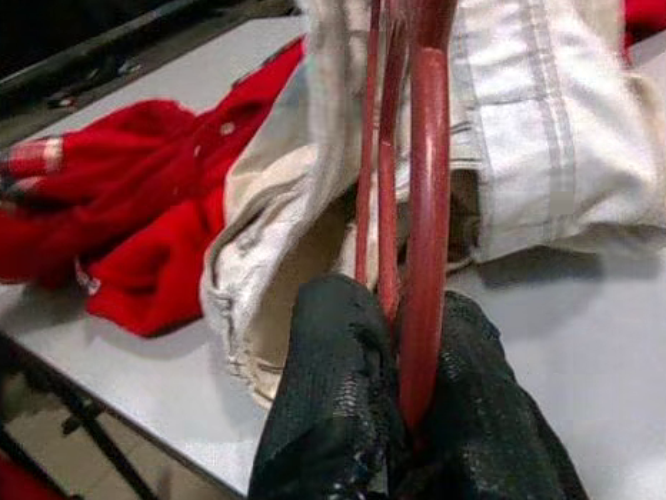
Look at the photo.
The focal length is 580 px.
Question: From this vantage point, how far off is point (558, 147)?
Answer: 238 mm

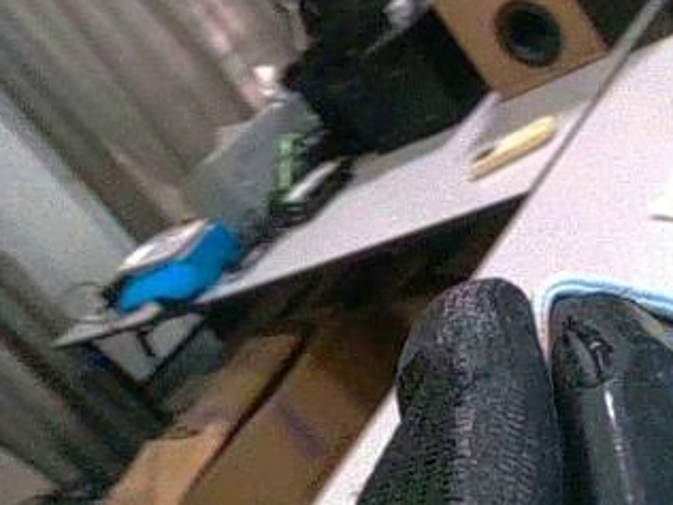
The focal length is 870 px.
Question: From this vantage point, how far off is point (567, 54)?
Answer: 1229 mm

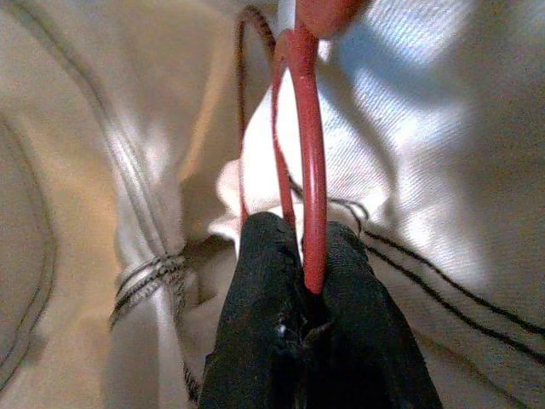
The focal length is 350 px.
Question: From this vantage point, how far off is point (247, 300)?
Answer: 59 mm

